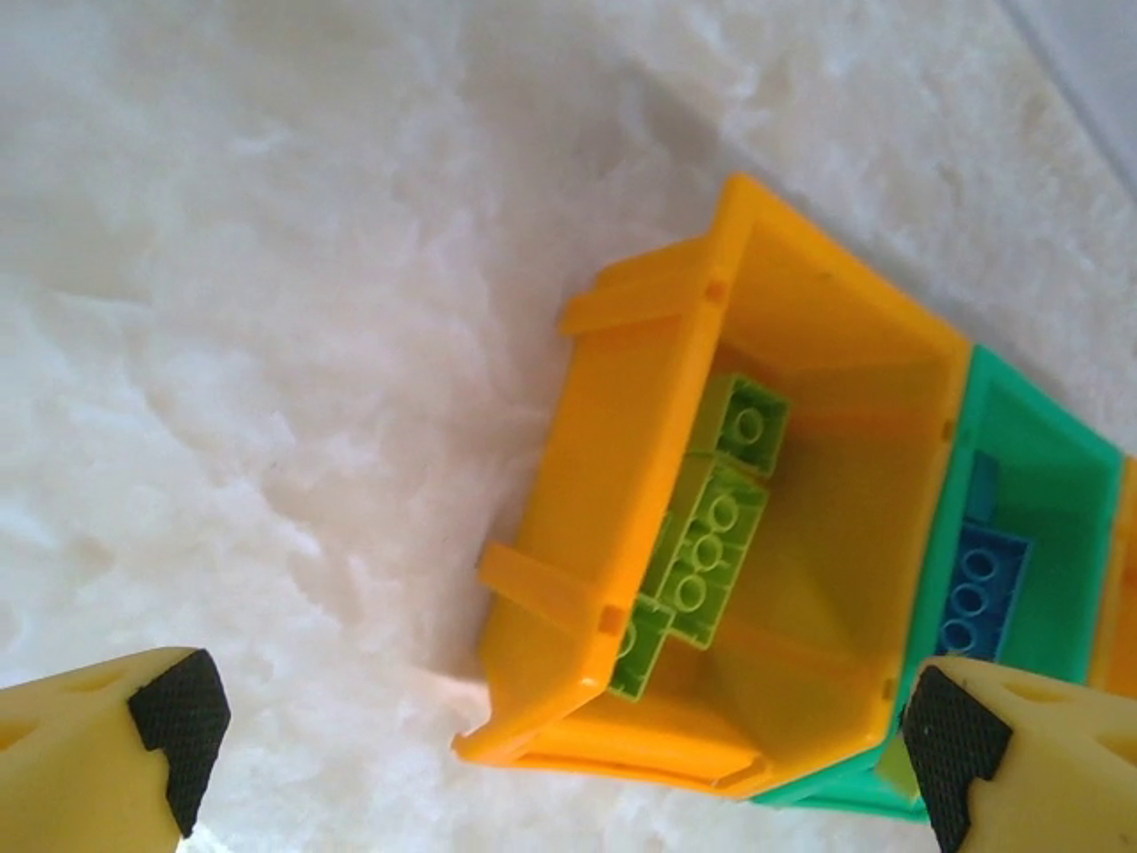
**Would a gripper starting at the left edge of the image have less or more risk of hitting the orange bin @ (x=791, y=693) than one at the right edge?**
Less

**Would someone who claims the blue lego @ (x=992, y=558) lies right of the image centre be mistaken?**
No

